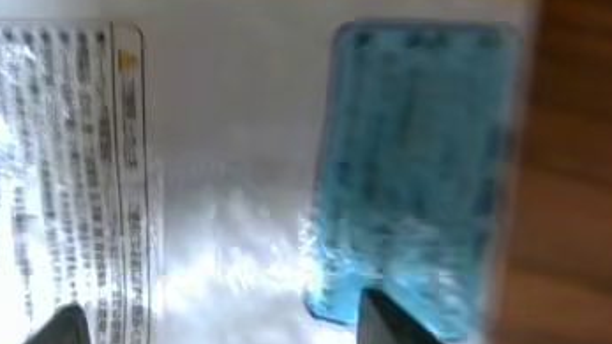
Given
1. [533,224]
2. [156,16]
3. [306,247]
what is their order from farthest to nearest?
[533,224], [306,247], [156,16]

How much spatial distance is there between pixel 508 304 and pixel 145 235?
94 mm

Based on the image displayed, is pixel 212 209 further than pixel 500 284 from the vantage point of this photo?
No

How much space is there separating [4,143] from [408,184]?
83 millimetres

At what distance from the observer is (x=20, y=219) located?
0.361 ft

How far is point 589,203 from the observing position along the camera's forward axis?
153mm

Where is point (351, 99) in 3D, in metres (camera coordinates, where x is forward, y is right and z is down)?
(0.121, 0.009, -0.015)

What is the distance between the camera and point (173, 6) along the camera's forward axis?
4.16 inches

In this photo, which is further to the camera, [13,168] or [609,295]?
[609,295]

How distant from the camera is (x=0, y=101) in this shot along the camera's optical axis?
0.102 meters

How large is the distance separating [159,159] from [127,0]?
33 mm

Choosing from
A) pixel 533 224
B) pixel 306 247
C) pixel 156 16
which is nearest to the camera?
pixel 156 16

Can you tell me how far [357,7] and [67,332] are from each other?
80mm

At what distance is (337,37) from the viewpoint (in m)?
0.116

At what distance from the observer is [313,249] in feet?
0.427

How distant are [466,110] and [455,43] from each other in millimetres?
14

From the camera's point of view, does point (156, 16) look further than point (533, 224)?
No

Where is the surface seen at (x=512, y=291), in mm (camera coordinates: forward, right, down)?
(155, 51, 30)

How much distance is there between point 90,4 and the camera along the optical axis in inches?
3.95

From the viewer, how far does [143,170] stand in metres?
0.115

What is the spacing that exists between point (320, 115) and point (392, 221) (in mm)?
28

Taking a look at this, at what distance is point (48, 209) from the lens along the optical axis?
0.111 m

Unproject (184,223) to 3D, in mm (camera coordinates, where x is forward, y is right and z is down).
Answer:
(122, -26, 11)
